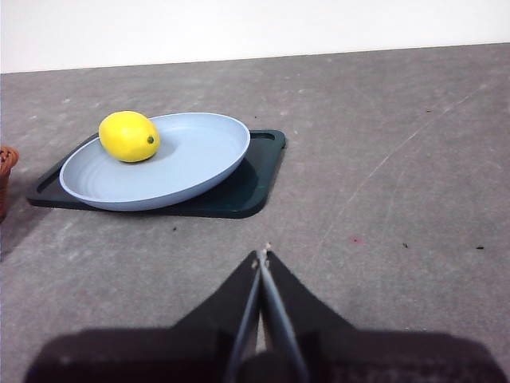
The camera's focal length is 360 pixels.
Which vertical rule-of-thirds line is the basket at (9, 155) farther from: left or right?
right
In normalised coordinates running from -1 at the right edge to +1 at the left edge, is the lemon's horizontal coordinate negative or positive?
positive
